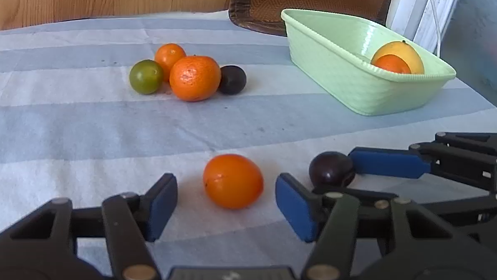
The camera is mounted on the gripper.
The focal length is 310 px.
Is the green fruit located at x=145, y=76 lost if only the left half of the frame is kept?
No.
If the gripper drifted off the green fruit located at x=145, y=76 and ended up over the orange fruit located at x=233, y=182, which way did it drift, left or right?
Right.
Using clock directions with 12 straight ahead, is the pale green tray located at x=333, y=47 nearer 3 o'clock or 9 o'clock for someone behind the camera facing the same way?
3 o'clock.
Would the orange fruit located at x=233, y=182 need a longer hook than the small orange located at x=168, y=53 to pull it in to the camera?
No.
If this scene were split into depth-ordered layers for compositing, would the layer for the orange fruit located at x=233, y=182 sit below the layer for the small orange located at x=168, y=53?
No.
